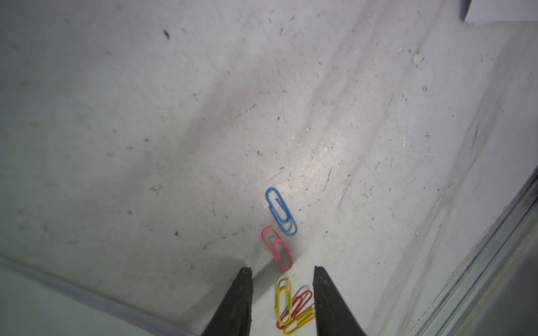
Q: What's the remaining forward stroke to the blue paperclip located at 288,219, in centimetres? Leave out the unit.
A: 1.5
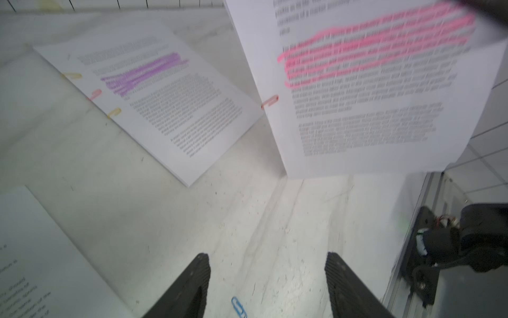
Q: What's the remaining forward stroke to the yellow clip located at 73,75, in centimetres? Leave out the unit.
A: 23.1
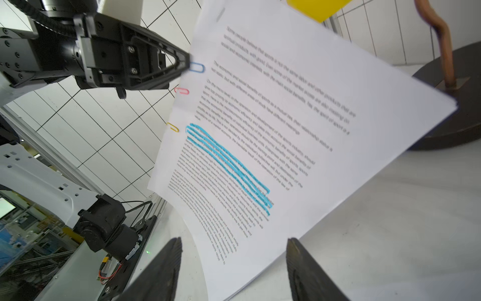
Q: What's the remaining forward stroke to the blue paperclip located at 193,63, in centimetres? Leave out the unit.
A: 14.7
